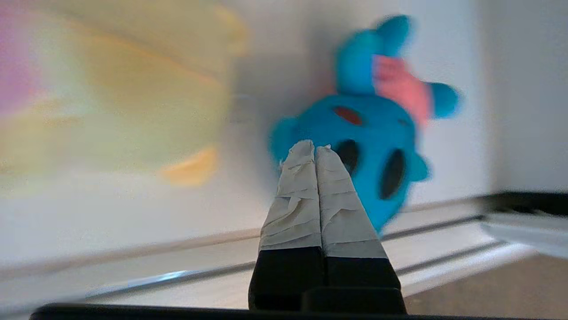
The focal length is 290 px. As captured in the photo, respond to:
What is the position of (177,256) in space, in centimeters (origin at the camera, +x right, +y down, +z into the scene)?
(-8.0, 6.9, 21.4)

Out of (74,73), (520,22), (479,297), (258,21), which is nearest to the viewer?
(74,73)

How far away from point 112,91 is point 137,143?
40 mm

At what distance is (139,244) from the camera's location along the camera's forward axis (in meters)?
0.201

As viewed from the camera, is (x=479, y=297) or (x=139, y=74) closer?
(x=139, y=74)

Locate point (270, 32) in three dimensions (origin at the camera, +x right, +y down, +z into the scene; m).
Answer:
(-0.013, -0.120, 0.264)

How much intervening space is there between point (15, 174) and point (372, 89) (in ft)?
0.799

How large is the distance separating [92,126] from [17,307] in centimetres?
11.6

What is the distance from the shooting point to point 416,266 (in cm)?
33.4

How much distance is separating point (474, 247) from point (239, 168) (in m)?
0.347

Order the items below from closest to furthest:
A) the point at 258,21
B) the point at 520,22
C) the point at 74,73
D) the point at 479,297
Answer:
the point at 74,73, the point at 258,21, the point at 520,22, the point at 479,297

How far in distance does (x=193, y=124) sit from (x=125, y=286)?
0.407 feet

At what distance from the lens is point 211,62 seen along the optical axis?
0.769 ft

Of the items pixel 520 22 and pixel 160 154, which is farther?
pixel 520 22

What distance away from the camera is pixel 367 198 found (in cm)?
19.8

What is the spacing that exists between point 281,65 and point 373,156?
0.124m

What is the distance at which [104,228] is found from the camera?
192 millimetres

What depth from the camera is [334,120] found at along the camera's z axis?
0.208 m

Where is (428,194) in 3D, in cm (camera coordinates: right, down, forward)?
(17.5, 3.7, 34.9)

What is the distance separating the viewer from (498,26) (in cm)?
37.7

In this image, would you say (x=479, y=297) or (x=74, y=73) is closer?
(x=74, y=73)

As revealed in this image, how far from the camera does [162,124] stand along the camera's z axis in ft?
0.700

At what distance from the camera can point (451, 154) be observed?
37.6 centimetres
